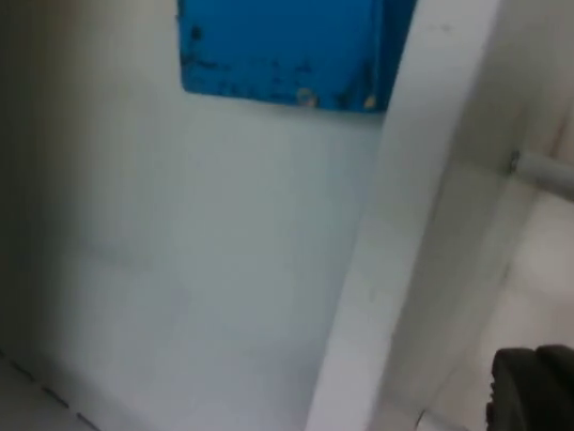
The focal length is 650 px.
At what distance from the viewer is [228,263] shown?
0.224 metres

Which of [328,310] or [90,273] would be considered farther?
[90,273]

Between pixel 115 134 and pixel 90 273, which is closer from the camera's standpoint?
pixel 115 134

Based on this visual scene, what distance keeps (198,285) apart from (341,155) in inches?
3.15

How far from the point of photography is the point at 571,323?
0.548 ft

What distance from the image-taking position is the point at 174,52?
214 mm

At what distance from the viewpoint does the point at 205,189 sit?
0.726 feet

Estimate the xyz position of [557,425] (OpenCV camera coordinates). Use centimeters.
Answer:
(3.6, 2.8, 9.0)

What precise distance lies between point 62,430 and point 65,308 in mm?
53

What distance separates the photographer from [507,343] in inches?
6.99

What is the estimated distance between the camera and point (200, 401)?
252mm

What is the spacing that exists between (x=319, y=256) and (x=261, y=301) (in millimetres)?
32

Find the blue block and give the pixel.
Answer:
[284,21]

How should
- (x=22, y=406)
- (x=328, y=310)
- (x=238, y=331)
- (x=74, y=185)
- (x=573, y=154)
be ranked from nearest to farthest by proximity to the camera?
(x=573, y=154) < (x=328, y=310) < (x=238, y=331) < (x=74, y=185) < (x=22, y=406)

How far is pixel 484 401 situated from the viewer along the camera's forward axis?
18.5 cm

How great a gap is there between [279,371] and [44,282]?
0.436 ft

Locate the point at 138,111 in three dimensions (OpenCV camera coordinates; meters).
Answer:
(-0.052, -0.037, 0.231)

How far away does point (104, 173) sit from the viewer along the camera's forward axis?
0.252m
